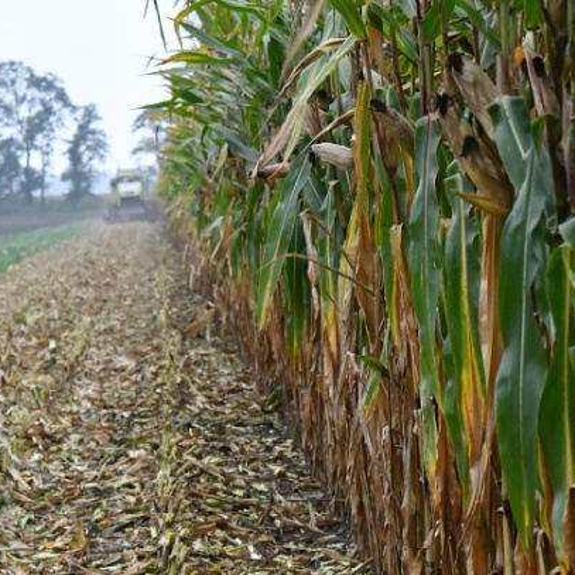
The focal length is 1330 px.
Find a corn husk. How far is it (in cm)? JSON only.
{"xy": [471, 88], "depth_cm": 272.5}
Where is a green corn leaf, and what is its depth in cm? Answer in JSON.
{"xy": [522, 345], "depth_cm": 257.2}
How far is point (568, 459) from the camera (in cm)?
254.8
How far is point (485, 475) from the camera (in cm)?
289.4
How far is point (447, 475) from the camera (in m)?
3.266
